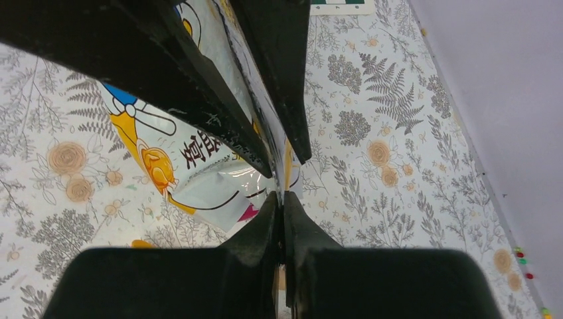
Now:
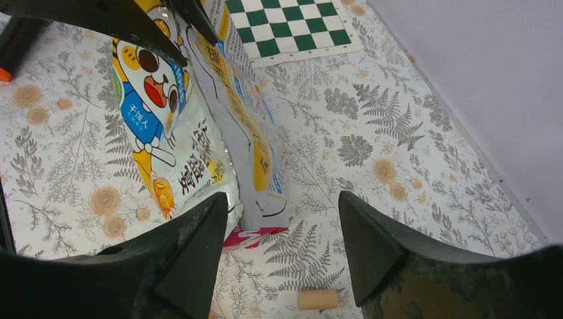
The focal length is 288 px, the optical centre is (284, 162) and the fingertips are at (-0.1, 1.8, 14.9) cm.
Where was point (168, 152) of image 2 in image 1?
[163, 117]
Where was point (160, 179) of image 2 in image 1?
[153, 149]
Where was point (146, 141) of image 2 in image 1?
[127, 103]
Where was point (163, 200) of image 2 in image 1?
[158, 173]
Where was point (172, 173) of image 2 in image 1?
[170, 142]
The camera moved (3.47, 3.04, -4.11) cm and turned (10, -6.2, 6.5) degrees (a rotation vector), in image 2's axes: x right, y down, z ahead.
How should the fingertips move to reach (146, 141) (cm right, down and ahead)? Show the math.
In image 1: (127, 103)
Lens distortion: small
Without the rotation = (127, 103) rotated by (-10, 6.2, -6.5) degrees = (165, 171)
Parallax in y = 171 - 141 = 30 px
Pixels from centre = 171 - 162 = 9 px
Depth = (focal length × move down - pixels from centre × move ahead) / parallax = (288 × 3.04 - 9 × (-4.11)) / 30 = (875.52 - (-36.99)) / 30 = 912.51 / 30 = 30.4 cm
Right of the camera = (x - centre x) × depth / focal length = (146 - 284) × 30.4 / 288 = -14.6 cm
Down from the camera = (y - centre y) × depth / focal length = (141 - 162) × 30.4 / 288 = -2.2 cm
Offset = (right, down, depth) - fingertips = (-14.6, -2.2, 30.4) - (-0.1, 1.8, 14.9) = (-14.5, -4.0, 15.5) cm
Between the fingers? no
